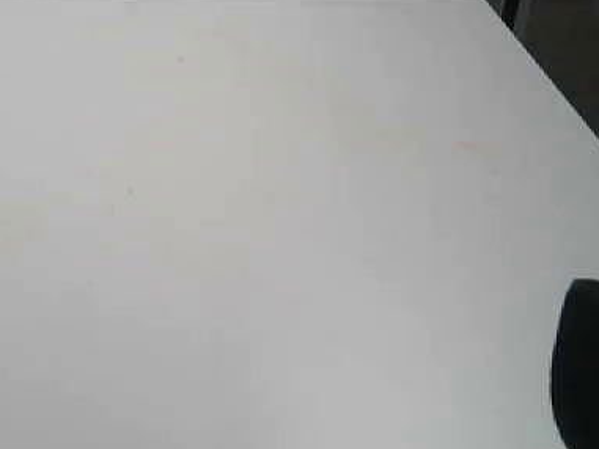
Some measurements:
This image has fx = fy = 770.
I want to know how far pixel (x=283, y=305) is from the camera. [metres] 0.388 m
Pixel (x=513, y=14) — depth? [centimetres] 133.4 cm
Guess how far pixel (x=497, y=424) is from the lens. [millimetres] 347 mm
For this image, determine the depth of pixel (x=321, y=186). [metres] 0.471 m
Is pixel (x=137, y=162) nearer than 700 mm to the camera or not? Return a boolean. true
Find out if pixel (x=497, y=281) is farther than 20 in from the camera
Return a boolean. false
